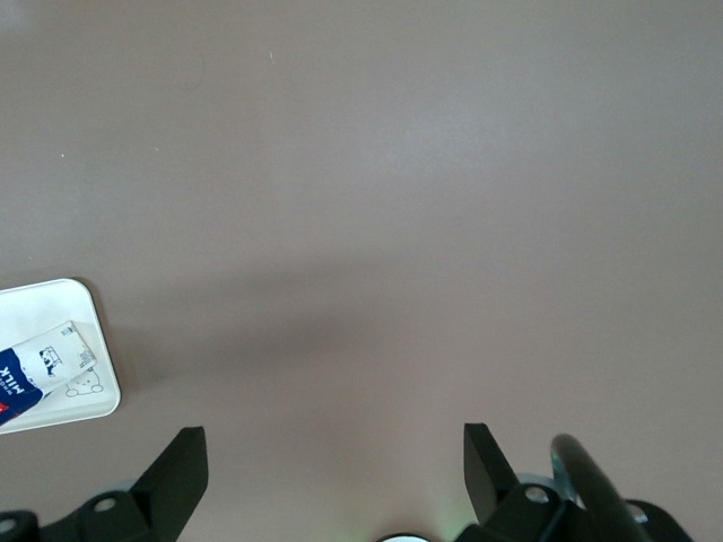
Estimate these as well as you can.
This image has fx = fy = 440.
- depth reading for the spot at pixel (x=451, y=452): 0.68 m.
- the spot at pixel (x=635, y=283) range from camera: 0.63 m.
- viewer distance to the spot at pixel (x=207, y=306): 0.65 m.
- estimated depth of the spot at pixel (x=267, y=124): 0.60 m.
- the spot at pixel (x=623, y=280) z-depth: 0.63 m.
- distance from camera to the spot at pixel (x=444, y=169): 0.60 m.
